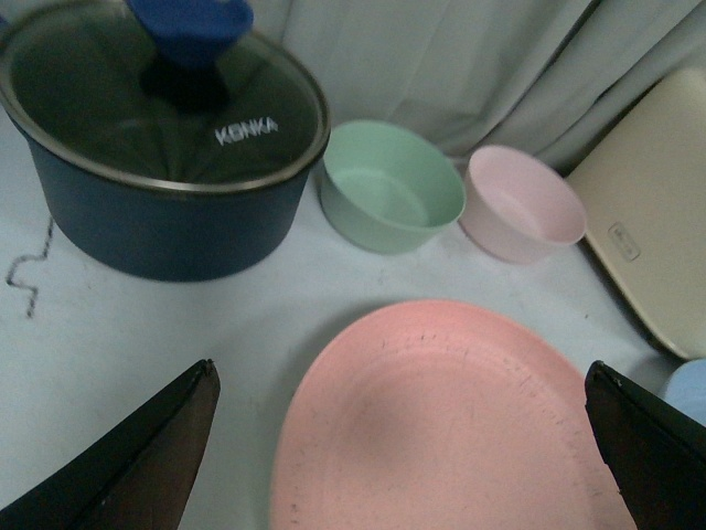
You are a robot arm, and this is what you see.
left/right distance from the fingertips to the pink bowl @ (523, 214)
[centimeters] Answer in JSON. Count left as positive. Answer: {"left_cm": -16.5}
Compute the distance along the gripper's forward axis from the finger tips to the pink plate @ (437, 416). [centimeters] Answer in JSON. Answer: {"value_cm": 11.1}
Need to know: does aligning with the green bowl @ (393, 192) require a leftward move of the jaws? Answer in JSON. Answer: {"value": false}
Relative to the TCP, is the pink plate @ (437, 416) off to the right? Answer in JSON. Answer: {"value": true}
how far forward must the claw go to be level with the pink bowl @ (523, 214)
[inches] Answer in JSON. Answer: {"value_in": 13.3}
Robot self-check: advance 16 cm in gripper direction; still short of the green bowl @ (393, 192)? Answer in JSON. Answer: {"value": true}
